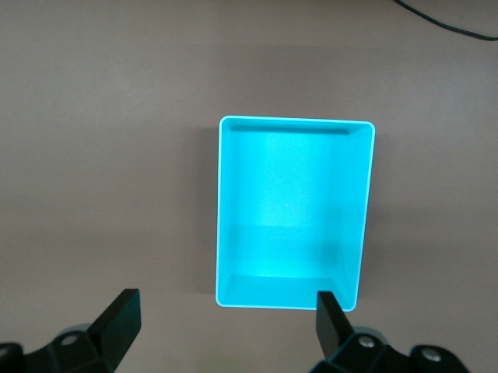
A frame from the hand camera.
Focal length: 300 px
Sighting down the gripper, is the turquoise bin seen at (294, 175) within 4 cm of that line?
No.
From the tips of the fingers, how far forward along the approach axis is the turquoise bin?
40.9 cm.
